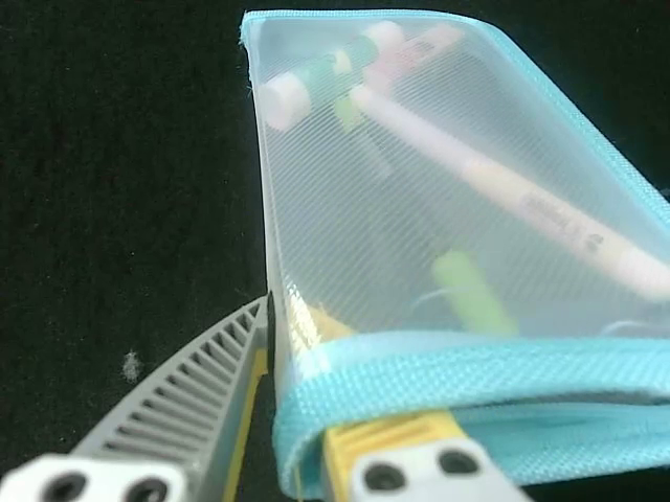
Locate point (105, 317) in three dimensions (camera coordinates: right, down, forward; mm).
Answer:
(-101, 34, 222)

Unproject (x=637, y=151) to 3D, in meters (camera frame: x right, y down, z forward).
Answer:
(0.160, -0.048, 0.244)

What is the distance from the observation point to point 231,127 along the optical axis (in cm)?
24.0

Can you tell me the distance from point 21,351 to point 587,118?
299 millimetres

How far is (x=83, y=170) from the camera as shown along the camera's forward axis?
234mm

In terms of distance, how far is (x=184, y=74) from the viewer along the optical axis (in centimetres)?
24.5

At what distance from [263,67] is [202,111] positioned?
38mm

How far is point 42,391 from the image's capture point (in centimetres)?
21.5

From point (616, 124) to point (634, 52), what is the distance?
0.144ft

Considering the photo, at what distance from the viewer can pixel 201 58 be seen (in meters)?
0.247

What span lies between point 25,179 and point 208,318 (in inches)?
4.48

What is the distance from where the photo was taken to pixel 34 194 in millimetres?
232

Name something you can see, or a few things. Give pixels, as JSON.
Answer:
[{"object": "pouch", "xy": [419, 209]}, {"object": "green marker", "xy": [470, 294]}, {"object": "white pen", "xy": [503, 188]}]

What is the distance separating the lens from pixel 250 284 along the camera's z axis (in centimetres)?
22.6

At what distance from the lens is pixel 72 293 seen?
0.733 feet
